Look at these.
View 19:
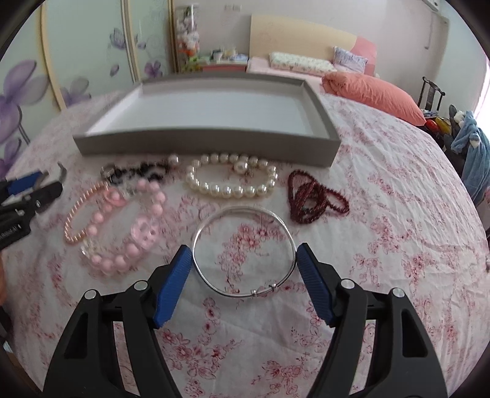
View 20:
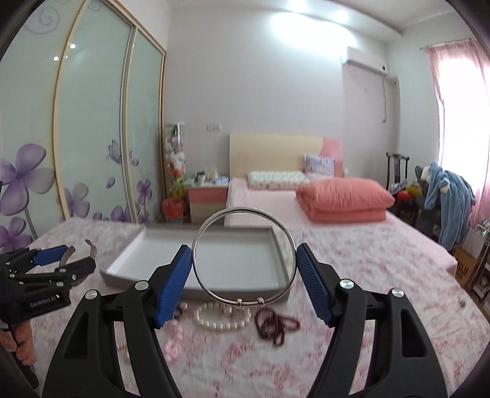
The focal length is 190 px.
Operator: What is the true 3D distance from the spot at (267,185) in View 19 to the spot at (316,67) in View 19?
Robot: 1795 millimetres.
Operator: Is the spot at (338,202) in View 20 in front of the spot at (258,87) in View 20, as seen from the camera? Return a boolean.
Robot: True
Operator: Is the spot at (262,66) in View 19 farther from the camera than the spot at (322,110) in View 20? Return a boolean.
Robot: False
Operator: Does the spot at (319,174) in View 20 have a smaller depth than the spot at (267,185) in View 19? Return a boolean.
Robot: False
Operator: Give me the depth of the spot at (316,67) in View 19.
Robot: 1334 millimetres.
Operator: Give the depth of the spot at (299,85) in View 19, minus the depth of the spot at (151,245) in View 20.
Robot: -112 millimetres.
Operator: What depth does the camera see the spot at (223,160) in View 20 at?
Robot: 2334 millimetres.
